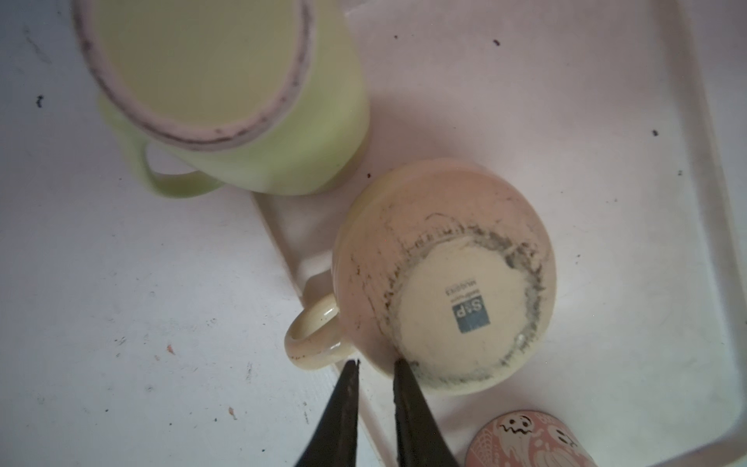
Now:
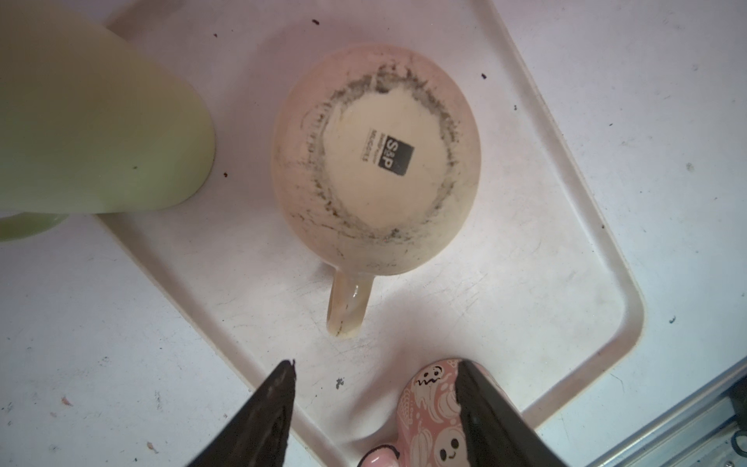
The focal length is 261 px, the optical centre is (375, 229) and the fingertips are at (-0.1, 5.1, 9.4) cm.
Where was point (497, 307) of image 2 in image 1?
[600, 373]
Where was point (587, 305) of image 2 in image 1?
[699, 398]
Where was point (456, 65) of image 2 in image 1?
[626, 118]
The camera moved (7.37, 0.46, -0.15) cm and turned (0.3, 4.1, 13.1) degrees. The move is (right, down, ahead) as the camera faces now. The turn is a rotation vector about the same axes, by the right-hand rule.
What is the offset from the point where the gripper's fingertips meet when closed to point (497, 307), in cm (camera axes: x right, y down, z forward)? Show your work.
Same point in image 1: (600, 373)
Lens distortion: small
With the camera's turn undone = (600, 373) rotated by (-0.3, -4.1, -13.1) degrees = (595, 317)
Disparity in x = 595 - 497 = 98 px
Pixels from centre = 595 - 375 = 220 px
Depth = (focal length × move right - pixels from centre × move ahead) / disparity = (261 × 7.37 - 220 × (-0.15)) / 98 = (1923.57 - (-33)) / 98 = 1956.57 / 98 = 20.0 cm
Right of the camera ≈ 9.3 cm
Down from the camera ≈ 5.6 cm
From the fingertips = (right, down, depth) - fingertips = (9.3, 5.6, 20.0) - (-0.1, 5.1, 9.4) = (9.4, 0.5, 10.6) cm
Between the fingers? no
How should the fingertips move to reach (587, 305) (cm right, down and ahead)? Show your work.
Same point in image 1: (699, 398)
Lens distortion: small
With the camera's turn undone = (699, 398) rotated by (-0.3, -4.1, -13.1) degrees = (683, 316)
Disparity in x = 683 - 587 = 96 px
Pixels from centre = 683 - 375 = 308 px
Depth = (focal length × move right - pixels from centre × move ahead) / disparity = (261 × 7.37 - 308 × (-0.15)) / 96 = (1923.57 - (-46.2)) / 96 = 1969.77 / 96 = 20.5 cm
Right of the camera ≈ 16.7 cm
Down from the camera ≈ 5.6 cm
From the fingertips = (right, down, depth) - fingertips = (16.7, 5.6, 20.5) - (-0.1, 5.1, 9.4) = (16.8, 0.5, 11.1) cm
Between the fingers? no
